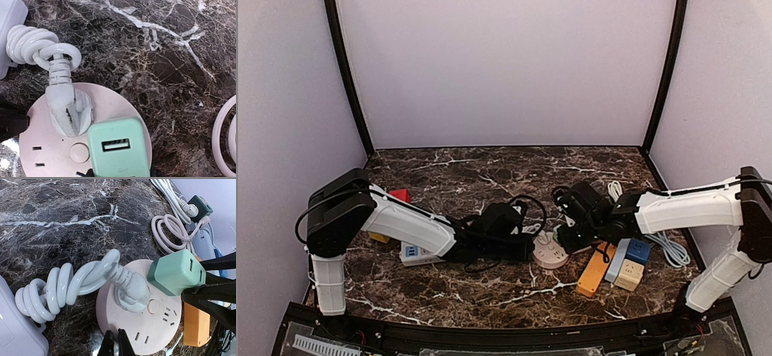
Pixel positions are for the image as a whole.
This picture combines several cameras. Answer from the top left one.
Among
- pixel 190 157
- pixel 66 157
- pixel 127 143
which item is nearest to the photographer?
pixel 127 143

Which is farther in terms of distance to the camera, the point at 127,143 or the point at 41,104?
the point at 41,104

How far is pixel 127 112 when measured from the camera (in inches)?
5.17

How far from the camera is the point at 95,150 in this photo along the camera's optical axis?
0.083 metres

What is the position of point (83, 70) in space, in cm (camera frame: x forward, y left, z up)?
(16.4, 3.0, 1.5)

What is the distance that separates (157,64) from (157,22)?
4.1 cm

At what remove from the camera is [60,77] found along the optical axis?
11.3 cm

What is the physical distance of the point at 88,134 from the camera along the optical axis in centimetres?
8.5

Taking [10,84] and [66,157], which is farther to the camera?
[10,84]

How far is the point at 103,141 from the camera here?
0.083 meters

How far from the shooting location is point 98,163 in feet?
0.269

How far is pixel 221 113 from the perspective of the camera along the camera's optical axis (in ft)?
0.487

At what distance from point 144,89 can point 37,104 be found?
87 millimetres

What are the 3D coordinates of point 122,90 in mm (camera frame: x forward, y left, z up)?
(161, -4, -2)

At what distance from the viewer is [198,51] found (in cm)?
16.3

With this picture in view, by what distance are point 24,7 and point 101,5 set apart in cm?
7.5

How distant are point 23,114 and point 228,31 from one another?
201mm
